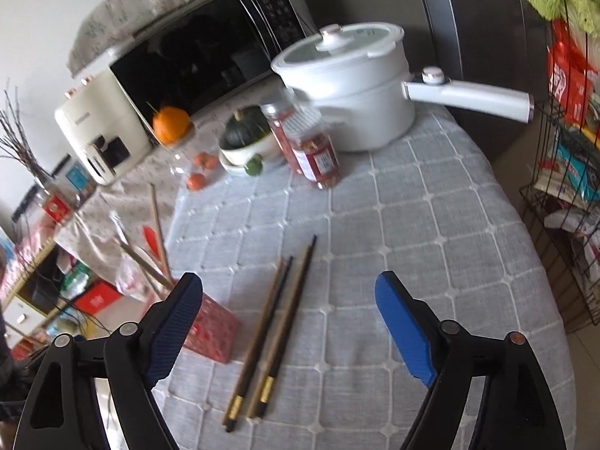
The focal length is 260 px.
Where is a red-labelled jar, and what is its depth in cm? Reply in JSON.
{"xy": [305, 132], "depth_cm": 33.7}
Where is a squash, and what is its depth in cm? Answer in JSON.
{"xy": [172, 122], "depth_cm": 45.1}
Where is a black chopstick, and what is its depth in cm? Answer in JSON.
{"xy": [261, 397], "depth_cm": 22.6}
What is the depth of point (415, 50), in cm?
47.1
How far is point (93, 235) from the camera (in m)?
0.630
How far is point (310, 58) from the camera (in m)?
0.356
